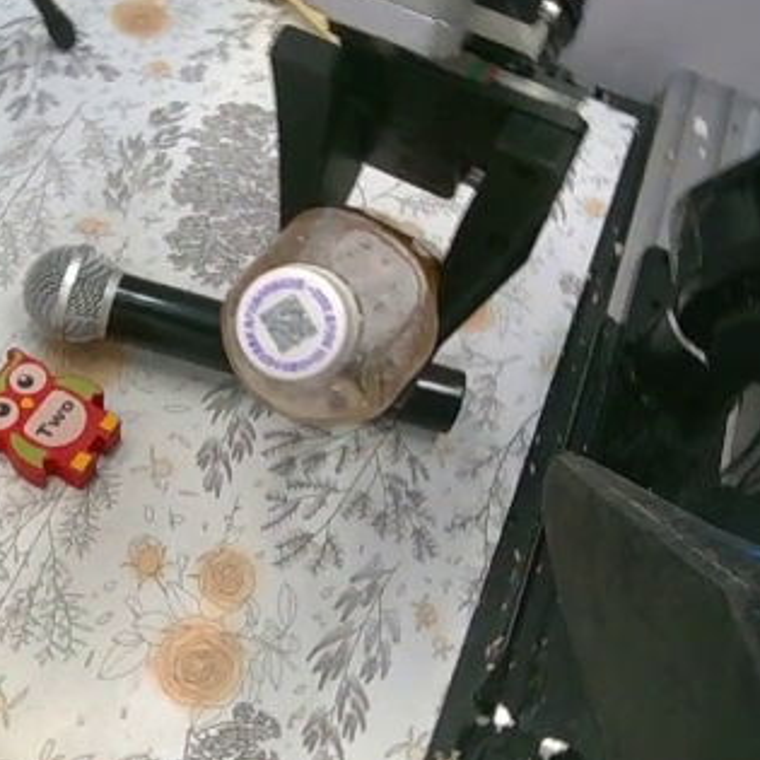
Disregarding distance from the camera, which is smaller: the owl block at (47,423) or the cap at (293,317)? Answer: the cap
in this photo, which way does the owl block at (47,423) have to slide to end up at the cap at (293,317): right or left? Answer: right
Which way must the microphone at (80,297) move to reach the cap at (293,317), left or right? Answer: right
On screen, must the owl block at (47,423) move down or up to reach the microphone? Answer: up
